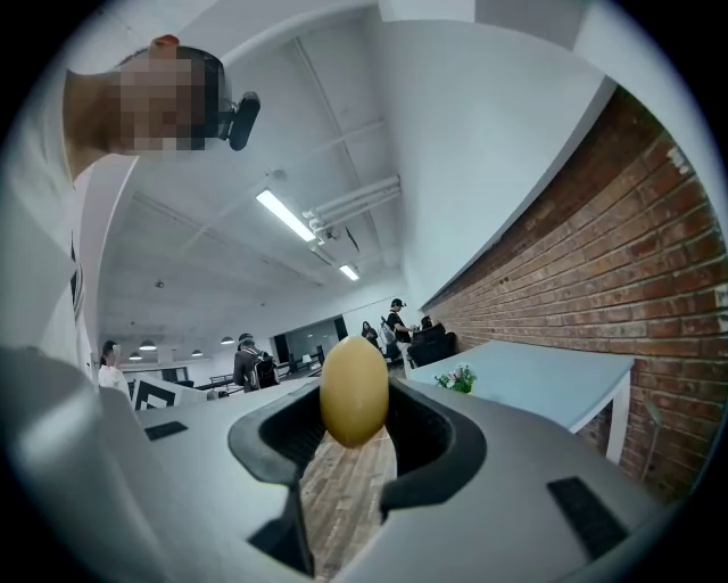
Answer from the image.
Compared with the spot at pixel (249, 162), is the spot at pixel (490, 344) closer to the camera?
Yep.
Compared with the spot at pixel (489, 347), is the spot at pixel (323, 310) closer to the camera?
Nope.
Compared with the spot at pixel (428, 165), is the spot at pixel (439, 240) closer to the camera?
Nope.
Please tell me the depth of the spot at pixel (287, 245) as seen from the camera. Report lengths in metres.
The image puts the spot at pixel (287, 245) at a depth of 3.32 metres.
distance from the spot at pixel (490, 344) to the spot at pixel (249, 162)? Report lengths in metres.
The real-world distance between the spot at pixel (490, 344) and the spot at pixel (249, 162) is approximately 3.05 metres.
